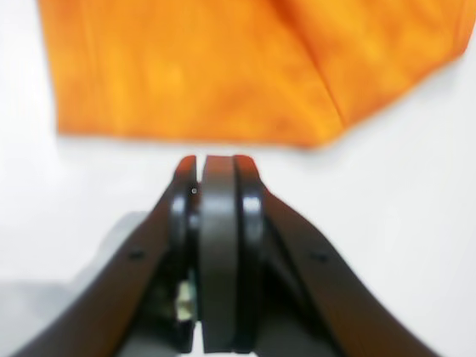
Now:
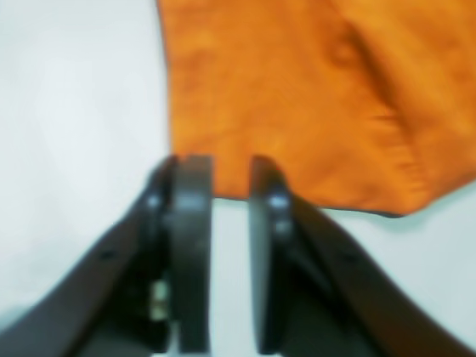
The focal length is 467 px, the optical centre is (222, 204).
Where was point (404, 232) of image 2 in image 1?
[318, 168]
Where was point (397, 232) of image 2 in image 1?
[311, 168]
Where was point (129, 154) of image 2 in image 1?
[1, 95]
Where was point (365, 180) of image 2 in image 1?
[275, 114]
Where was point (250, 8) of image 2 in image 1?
out of view
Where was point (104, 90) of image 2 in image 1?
out of view
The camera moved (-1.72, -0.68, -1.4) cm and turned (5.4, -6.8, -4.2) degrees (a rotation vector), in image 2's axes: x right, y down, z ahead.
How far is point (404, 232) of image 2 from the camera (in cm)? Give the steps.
Same point in image 1: (318, 168)
Lens distortion: small
Corrected for the turn = (318, 168) rotated by (-5.4, 6.8, 4.2) degrees = (378, 221)
Shift in x = 378 - 404 = -26 px
Pixels from centre = 378 - 222 = 156 px
Depth = (focal length * move right - pixels from centre * move ahead) / shift = (467 * (-1.72) - 156 * (-1.4)) / (-26) = (-803.24 - (-218.4)) / (-26) = -584.84 / (-26) = 22.5 cm
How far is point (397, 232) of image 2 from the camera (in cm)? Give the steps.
Same point in image 1: (311, 168)
Lens distortion: small
Corrected for the turn = (311, 168) rotated by (-5.4, 6.8, 4.2) degrees = (371, 221)
Shift in x = 371 - 397 = -26 px
Pixels from centre = 371 - 222 = 149 px
Depth = (focal length * move right - pixels from centre * move ahead) / shift = (467 * (-1.72) - 149 * (-1.4)) / (-26) = (-803.24 - (-208.6)) / (-26) = -594.64 / (-26) = 22.9 cm
